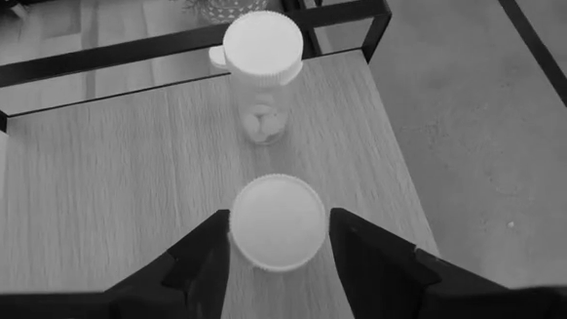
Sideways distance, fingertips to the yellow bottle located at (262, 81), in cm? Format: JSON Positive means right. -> {"right_cm": -0.7}
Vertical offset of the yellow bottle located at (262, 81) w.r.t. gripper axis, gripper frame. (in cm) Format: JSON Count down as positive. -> {"down_cm": -4.8}
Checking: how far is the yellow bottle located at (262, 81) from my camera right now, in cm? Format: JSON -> {"value_cm": 10.7}
